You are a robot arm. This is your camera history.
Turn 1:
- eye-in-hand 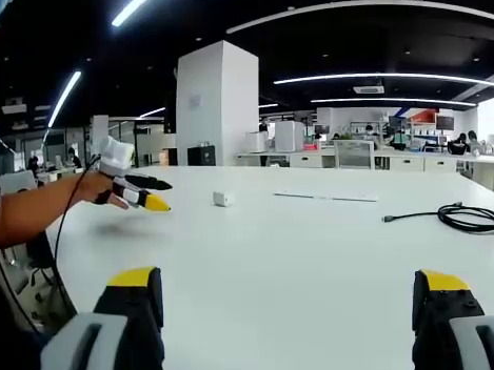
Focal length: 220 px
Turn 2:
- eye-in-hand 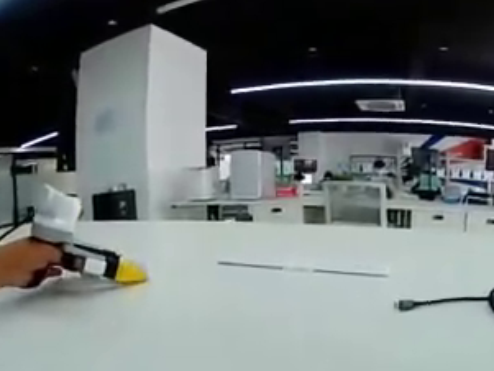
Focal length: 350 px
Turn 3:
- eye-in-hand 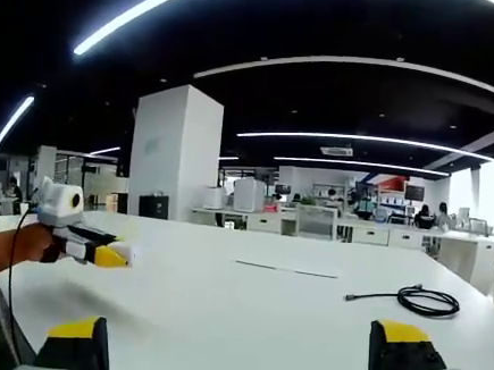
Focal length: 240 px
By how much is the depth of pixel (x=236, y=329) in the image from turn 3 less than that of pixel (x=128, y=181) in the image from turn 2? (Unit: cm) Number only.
285.4
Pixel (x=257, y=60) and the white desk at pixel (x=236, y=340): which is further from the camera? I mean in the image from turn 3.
pixel (x=257, y=60)
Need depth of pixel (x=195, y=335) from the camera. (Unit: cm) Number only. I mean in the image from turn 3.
26.8
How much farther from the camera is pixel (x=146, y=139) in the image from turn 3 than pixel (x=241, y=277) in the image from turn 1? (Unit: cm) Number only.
314.8
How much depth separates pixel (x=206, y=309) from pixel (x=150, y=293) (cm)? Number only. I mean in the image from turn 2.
7.0
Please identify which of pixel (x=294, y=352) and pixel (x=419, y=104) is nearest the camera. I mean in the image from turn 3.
pixel (x=294, y=352)
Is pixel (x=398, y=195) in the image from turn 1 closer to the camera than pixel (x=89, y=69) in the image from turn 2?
yes
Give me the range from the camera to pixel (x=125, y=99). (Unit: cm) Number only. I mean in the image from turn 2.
318.9
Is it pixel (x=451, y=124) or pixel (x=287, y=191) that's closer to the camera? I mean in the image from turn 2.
pixel (x=287, y=191)
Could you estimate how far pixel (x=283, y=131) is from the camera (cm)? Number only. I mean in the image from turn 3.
525.1
